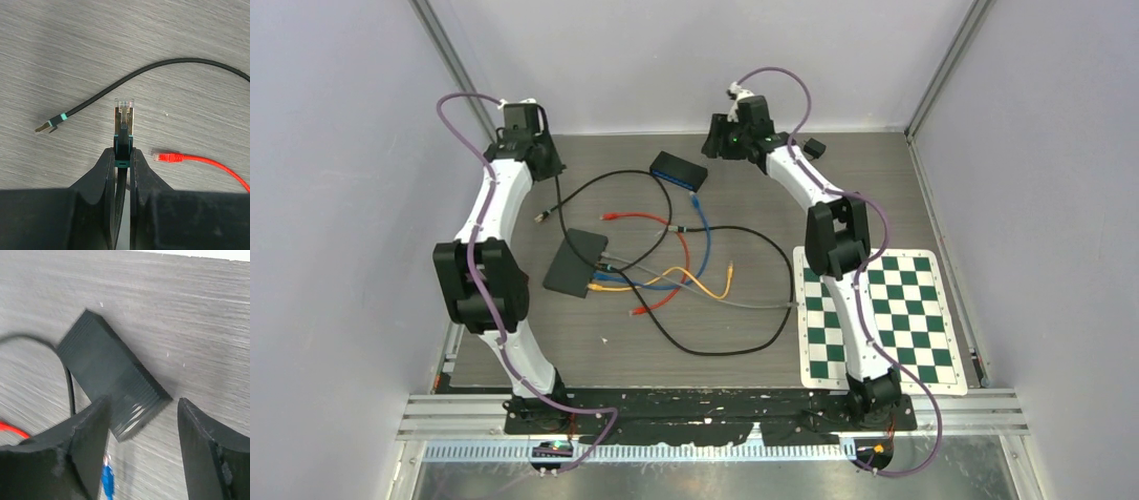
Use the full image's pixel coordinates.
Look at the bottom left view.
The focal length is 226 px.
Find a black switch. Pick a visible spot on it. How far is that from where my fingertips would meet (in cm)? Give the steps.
Where the fingertips would meet: at (141, 401), depth ≈ 14.9 cm
Black switch: at (107, 367), depth ≈ 23.8 cm
Ahead = object depth - fingertip depth = 23.8 - 14.9 = 8.9 cm
Right of the fingertips ≈ -3.9 cm
Down from the fingertips ≈ -2.5 cm
Total distance = √(ahead² + right² + down²) = √(8.9² + (-3.9)² + (-2.5)²) = 10.0 cm
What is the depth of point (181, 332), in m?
0.235
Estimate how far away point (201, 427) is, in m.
0.091
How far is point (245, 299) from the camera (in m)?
0.211
